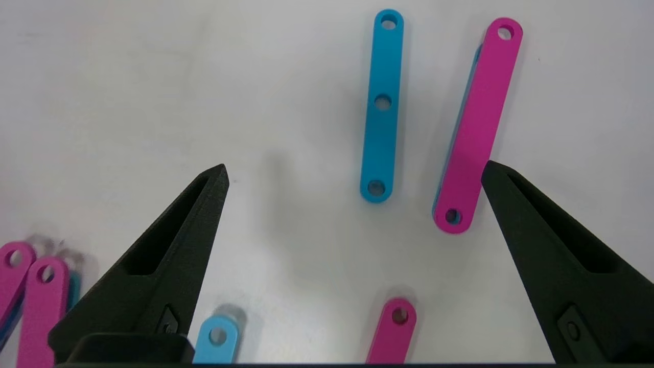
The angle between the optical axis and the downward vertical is 10 deg.
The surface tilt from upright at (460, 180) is 89 deg.
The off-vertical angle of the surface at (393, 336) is 88 deg.
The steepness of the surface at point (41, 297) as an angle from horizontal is 3 deg.
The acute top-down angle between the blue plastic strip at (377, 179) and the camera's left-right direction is 84 deg.
